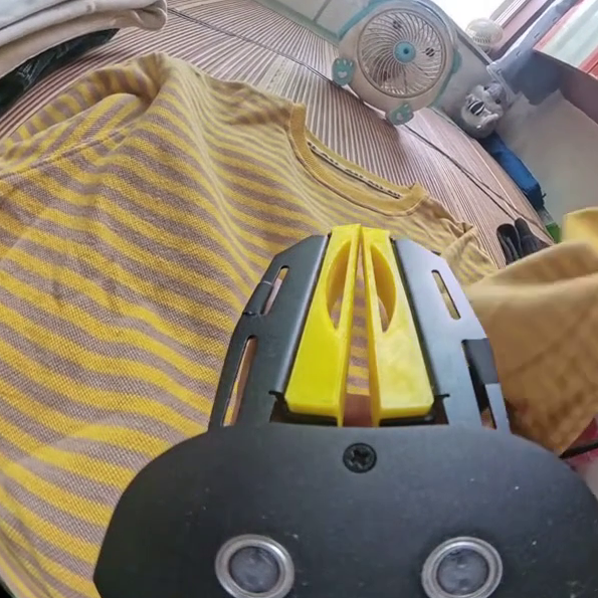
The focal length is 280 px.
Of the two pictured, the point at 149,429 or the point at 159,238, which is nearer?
the point at 149,429

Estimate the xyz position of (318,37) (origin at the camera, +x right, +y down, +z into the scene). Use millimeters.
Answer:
(19, -1235, 985)

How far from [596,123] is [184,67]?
2325 millimetres

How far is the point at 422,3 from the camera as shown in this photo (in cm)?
45.0

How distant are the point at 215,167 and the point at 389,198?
300 millimetres

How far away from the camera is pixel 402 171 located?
55.9 cm

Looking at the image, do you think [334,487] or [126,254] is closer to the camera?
[334,487]

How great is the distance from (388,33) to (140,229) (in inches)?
32.32

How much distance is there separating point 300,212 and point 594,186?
200.1cm

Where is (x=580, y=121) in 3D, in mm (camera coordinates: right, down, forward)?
(1883, -1145, 996)

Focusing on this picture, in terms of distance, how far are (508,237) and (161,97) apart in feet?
2.623

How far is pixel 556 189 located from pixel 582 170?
9.27 inches

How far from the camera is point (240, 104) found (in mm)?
342

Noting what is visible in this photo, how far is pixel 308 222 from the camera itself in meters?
0.306

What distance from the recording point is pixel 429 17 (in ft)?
1.545

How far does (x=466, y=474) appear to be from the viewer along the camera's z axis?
4.5 centimetres

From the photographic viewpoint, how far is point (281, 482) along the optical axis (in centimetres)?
5.2

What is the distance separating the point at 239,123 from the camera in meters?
0.335

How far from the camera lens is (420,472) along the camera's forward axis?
1.88 inches

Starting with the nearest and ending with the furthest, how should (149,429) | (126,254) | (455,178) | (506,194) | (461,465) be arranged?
(461,465)
(149,429)
(126,254)
(455,178)
(506,194)

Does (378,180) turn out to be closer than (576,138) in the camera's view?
Yes

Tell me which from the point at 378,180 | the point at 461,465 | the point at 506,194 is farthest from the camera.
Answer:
the point at 506,194

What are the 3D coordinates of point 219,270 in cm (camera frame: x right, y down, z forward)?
(-6.5, -2.1, 22.9)
